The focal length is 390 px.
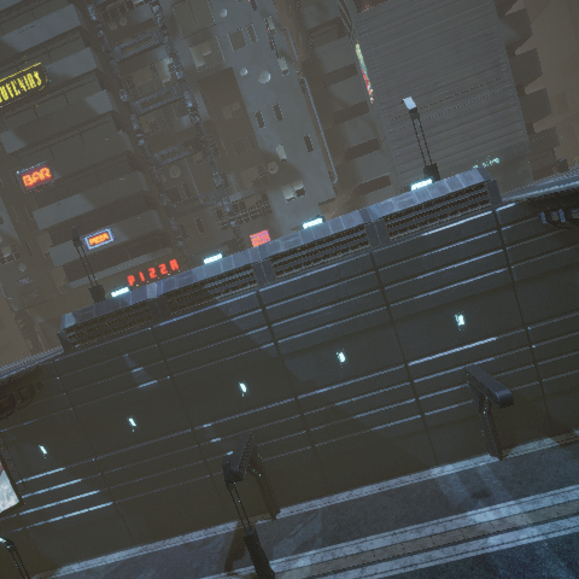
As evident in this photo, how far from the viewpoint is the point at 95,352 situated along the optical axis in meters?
20.5

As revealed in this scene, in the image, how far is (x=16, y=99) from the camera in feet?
94.0

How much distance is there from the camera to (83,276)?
30369mm

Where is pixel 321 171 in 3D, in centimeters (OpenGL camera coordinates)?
(250, 924, -3102)

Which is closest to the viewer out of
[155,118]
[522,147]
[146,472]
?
[146,472]

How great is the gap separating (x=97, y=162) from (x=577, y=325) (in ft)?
105

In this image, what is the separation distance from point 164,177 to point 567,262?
27881 mm

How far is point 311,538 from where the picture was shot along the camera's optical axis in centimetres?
1807

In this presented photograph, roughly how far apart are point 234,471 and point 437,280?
13.1 m

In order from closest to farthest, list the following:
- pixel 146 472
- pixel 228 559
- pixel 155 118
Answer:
pixel 228 559
pixel 146 472
pixel 155 118

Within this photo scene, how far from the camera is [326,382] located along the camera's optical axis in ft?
66.1

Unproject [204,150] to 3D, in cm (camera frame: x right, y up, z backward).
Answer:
(-639, 1036, -2928)

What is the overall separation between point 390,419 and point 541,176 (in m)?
24.4

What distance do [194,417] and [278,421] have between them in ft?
15.1

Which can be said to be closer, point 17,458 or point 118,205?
point 17,458

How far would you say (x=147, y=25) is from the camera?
31.2 metres

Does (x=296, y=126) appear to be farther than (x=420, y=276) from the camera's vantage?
Yes

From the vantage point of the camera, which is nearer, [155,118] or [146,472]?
[146,472]

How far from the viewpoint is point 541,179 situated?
1208 inches

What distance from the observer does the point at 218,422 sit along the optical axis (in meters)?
20.6

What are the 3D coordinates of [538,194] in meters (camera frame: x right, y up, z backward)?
(10.45, 3.94, -16.54)

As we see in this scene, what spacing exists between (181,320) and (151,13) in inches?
1006

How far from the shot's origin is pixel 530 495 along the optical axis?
16.4m
